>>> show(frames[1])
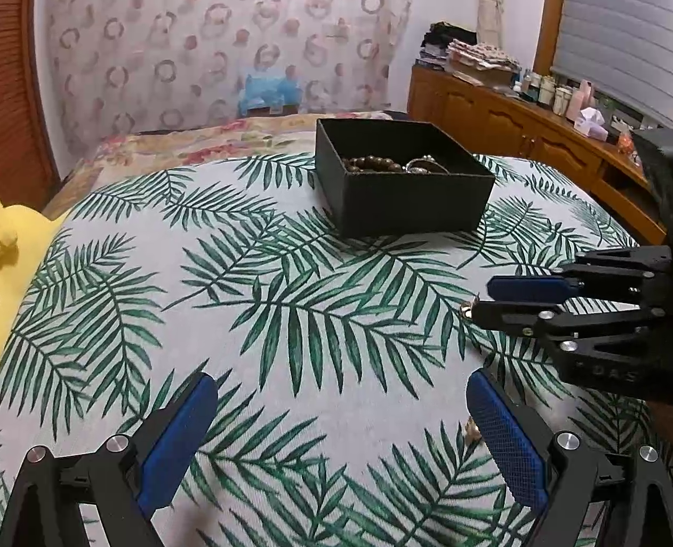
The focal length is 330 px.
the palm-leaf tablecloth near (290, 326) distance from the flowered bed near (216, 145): 45.4 in
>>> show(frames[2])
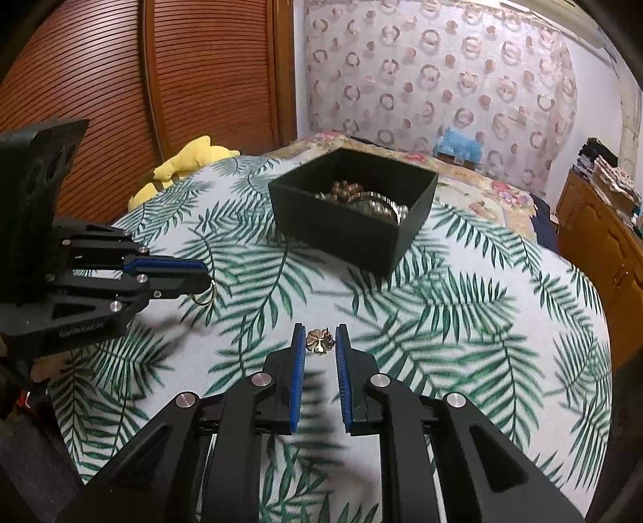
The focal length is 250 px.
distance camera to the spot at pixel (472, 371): 5.5 in
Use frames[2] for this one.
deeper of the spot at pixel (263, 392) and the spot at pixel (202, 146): The spot at pixel (202, 146)
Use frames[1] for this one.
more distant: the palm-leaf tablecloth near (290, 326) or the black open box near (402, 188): The black open box
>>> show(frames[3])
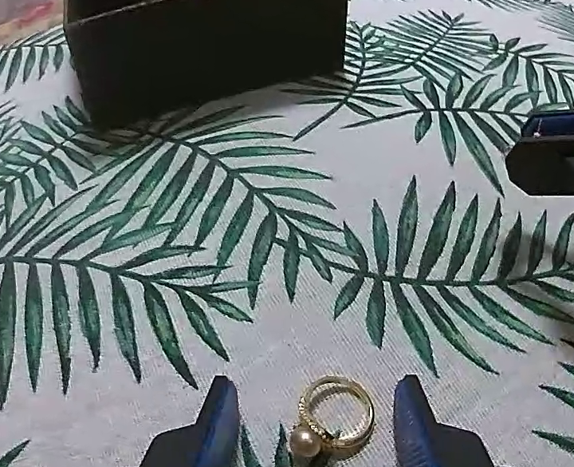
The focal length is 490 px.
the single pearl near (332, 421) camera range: 4.9 in
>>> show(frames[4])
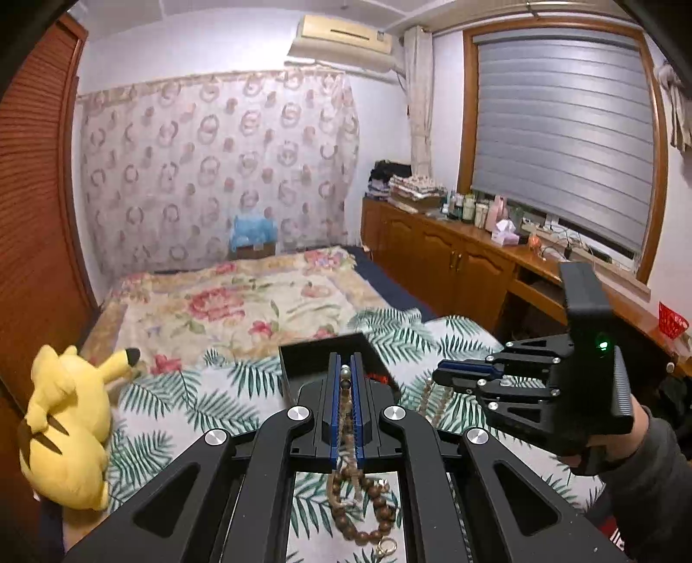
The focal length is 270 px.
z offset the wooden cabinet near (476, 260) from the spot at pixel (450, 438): 50.8 in
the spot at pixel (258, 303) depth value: 43.1 in
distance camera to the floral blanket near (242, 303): 42.4 in
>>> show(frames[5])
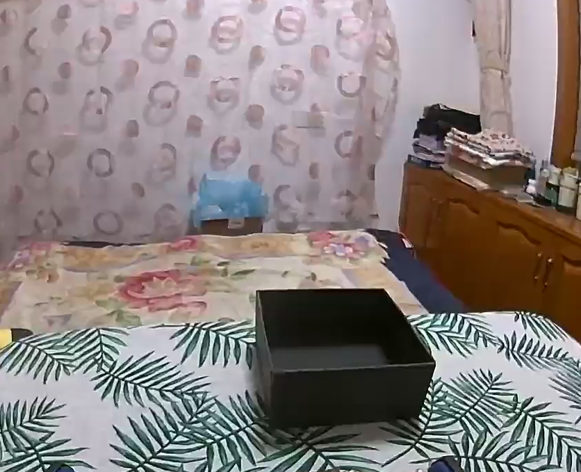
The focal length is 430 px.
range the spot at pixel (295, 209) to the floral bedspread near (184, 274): 44.4 in
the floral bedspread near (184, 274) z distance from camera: 50.4 in
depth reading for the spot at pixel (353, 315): 16.3 in
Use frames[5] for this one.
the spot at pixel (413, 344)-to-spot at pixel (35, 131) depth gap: 59.8 in
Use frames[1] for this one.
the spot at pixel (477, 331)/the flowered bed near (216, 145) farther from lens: The flowered bed near (216, 145)
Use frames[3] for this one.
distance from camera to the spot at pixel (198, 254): 6.5 in
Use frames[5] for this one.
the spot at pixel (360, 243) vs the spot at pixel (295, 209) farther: The spot at pixel (295, 209)
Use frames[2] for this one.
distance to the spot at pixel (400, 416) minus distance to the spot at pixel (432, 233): -7.3 in
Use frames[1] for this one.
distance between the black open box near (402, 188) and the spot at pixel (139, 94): 82.3 in
